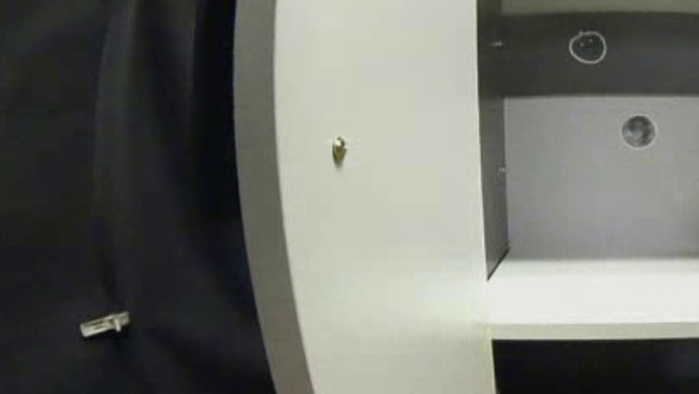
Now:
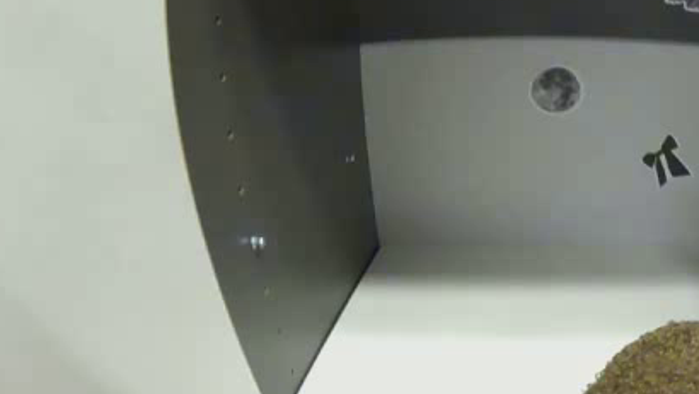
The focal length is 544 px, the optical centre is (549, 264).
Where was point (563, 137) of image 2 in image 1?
[644, 165]
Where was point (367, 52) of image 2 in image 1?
[508, 104]
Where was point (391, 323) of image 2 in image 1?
[537, 273]
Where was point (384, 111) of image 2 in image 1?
[519, 147]
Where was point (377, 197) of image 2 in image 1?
[510, 210]
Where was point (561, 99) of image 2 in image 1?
[642, 138]
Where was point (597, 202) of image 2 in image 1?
[671, 210]
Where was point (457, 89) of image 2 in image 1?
[573, 130]
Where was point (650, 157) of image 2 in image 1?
out of view
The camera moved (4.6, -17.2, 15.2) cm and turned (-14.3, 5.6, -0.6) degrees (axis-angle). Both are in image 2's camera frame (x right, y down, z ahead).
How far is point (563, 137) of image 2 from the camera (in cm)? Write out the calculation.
Match in image 1: (644, 165)
Lens distortion: too large to triangulate
Depth ~ 44.1 cm
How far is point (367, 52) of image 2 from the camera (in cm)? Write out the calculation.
Match in image 1: (508, 104)
Lens distortion: too large to triangulate
Depth ~ 39.1 cm
